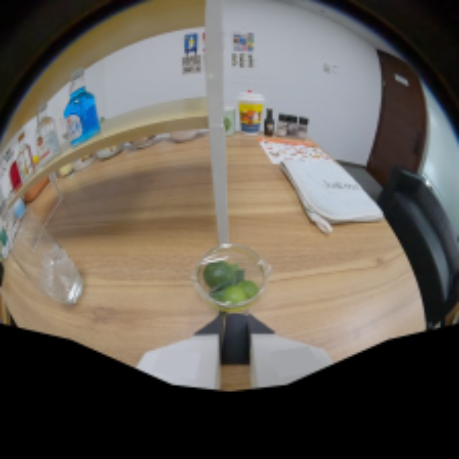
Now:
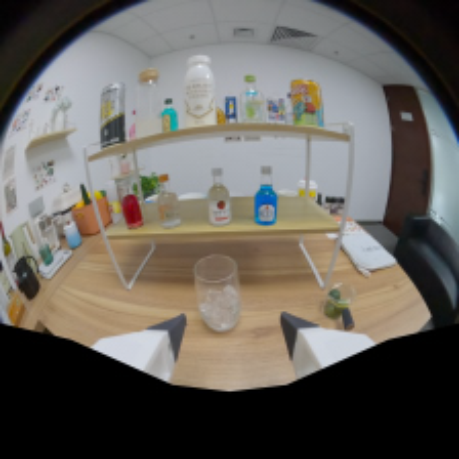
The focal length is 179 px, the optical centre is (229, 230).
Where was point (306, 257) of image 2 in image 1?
[217, 189]
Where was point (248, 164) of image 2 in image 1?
hidden
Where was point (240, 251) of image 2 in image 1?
[131, 185]
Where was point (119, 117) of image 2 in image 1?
out of view
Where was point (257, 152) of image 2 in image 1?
hidden
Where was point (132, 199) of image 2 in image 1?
out of view
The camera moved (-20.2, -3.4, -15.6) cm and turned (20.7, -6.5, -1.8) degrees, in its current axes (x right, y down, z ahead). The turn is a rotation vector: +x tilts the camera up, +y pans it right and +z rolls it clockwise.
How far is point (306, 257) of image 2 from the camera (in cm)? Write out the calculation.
Same point in image 1: (217, 189)
Lens distortion: too large to triangulate
Estimated depth ≈ 47.0 cm
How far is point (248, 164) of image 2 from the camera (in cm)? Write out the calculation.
Same point in image 1: hidden, so can't triangulate
Estimated depth ≈ 197.9 cm
